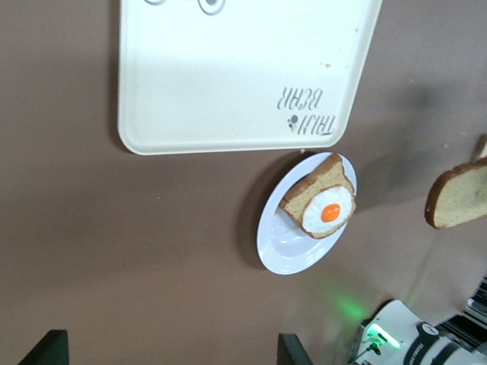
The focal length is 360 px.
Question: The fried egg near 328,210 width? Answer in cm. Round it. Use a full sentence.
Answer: From the image, the width of the fried egg near 328,210 is estimated at 10 cm.

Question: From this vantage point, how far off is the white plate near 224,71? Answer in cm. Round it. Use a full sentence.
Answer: Seen from the camera, the white plate near 224,71 lies at a depth of 43 cm.

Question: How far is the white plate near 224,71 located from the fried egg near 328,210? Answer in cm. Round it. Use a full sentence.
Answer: The Euclidean distance from the white plate near 224,71 to the fried egg near 328,210 measures 29 cm.

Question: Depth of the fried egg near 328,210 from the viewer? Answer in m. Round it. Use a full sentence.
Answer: The distance from the camera to the fried egg near 328,210 is 0.58 m.

